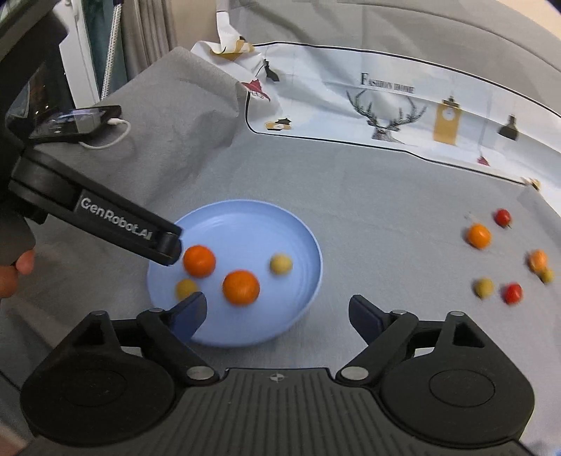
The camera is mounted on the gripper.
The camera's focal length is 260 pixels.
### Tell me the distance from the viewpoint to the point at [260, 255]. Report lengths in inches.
about 12.3 inches

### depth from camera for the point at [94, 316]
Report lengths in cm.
about 7.7 centimeters

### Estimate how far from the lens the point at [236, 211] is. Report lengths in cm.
about 34.9 centimeters

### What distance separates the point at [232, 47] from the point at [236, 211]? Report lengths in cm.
about 35.2 centimeters

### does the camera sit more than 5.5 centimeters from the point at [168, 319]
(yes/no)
yes

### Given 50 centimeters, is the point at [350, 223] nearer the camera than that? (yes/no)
yes

